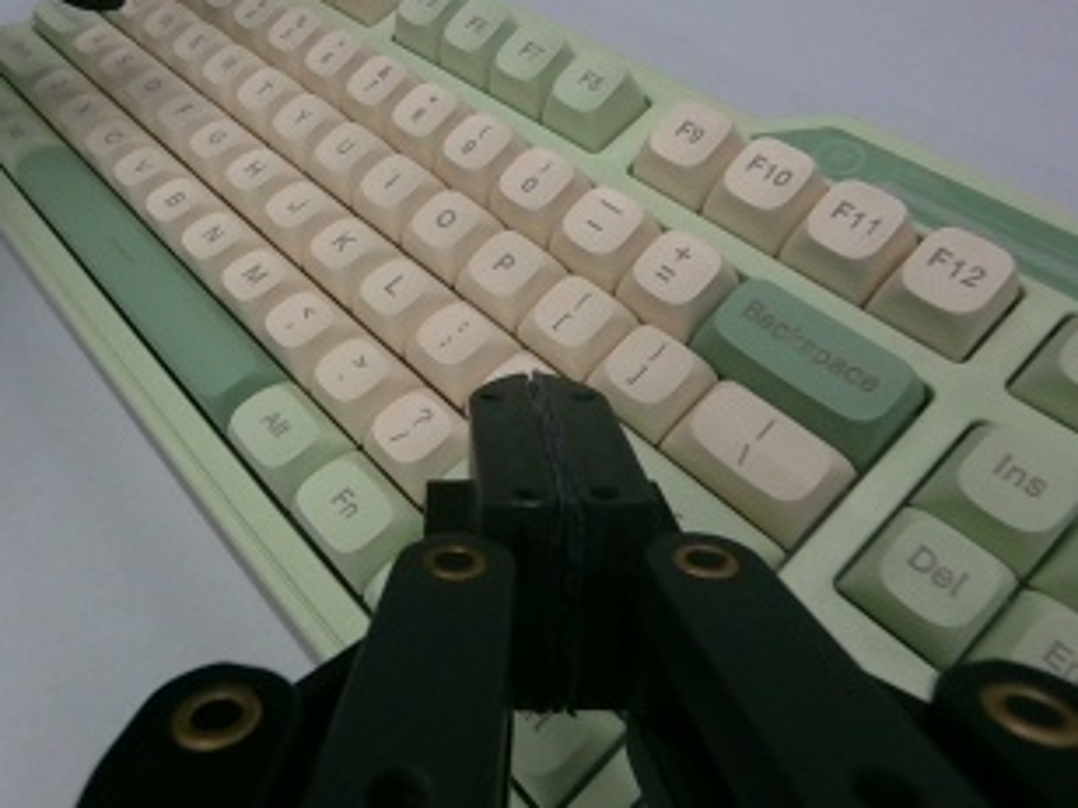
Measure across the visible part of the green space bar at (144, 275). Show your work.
Actual size ≈ 1.7 cm
Edges: (112, 302), (169, 255)
Size in the image = sqrt((169 - 112)^2 + (302 - 255)^2) = 74 px
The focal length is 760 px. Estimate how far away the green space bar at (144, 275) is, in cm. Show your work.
Distance from the camera = focal length * actual size / size in the image = 760 * 1.7 / 74 = 17.5 cm
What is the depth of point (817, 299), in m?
0.141
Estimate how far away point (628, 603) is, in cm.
7.5
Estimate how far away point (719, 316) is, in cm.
13.7
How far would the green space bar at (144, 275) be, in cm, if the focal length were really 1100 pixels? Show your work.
Distance from the camera = focal length * actual size / size in the image = 1100 * 1.7 / 74 = 25.3 cm
